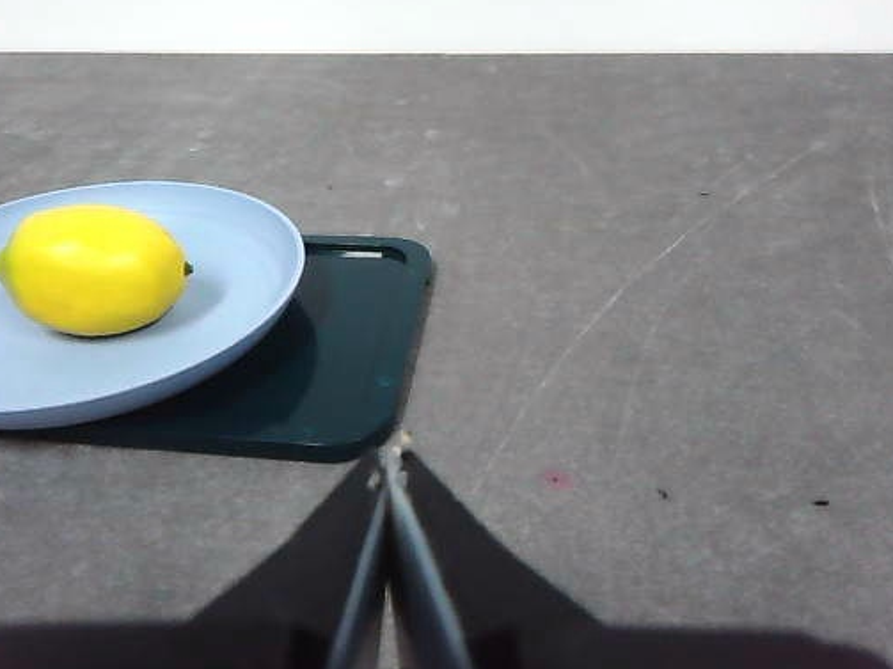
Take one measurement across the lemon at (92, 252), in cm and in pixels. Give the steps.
True span: about 5.7 cm
Edges: (92, 204), (92, 336)
Span in pixels = 336 - 204 = 132 px
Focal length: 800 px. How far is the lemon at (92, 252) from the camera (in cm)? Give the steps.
Distance = focal length * true span / span in pixels = 800 * 5.7 / 132 = 34.5 cm
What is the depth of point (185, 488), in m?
0.296
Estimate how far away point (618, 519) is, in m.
0.275
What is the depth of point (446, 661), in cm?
8.3
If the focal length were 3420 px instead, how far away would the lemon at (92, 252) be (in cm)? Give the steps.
Distance = focal length * true span / span in pixels = 3420 * 5.7 / 132 = 147.7 cm
